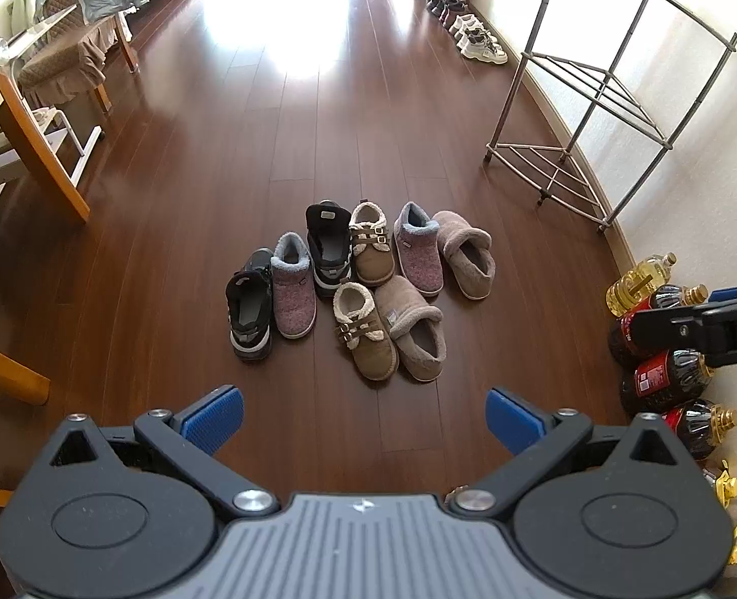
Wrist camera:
The surface at column 423, row 98 from the surface at column 494, row 149, distance?
It comes to 0.43 metres.
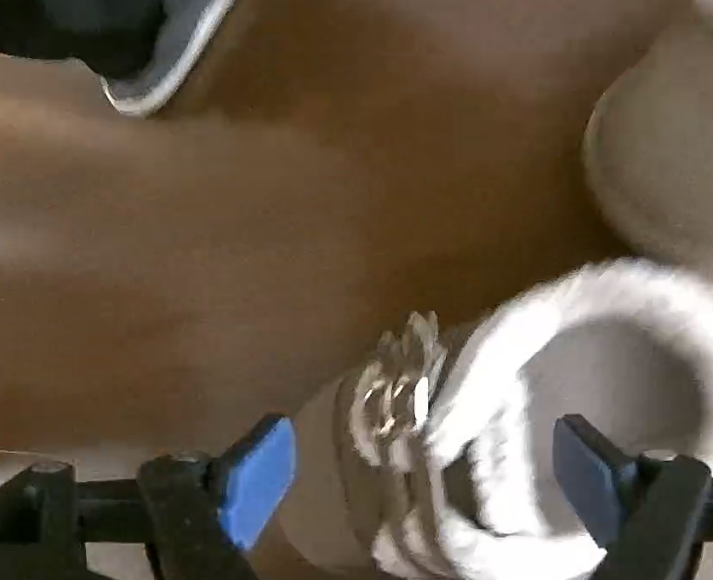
The surface at column 282, row 345 from the surface at column 221, row 64, distance?
It comes to 0.17 metres.
